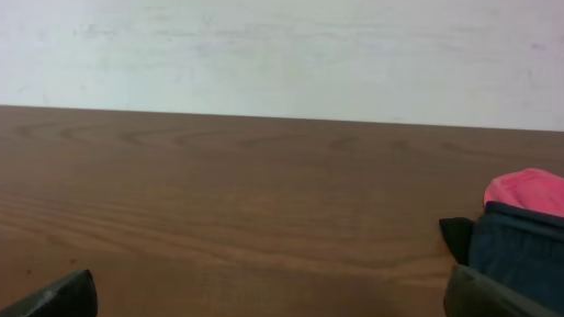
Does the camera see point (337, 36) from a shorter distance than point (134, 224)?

no

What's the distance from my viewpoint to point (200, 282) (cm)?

About 30.4 cm from the camera.

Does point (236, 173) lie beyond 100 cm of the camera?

no

